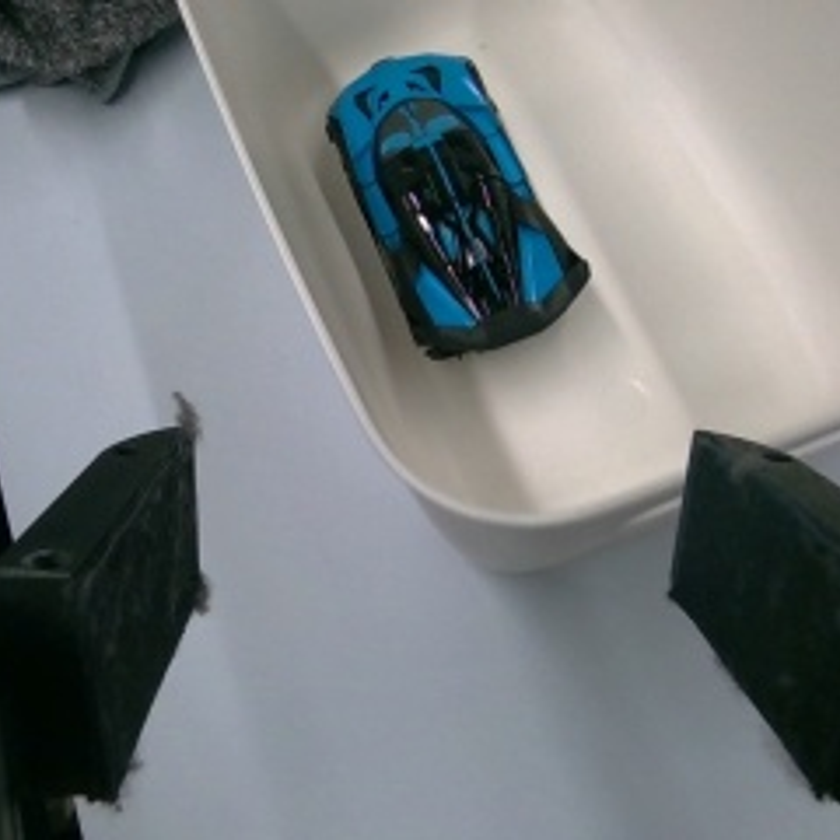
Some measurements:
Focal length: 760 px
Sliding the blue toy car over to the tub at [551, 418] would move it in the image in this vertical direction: down.
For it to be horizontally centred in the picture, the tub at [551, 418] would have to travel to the left.
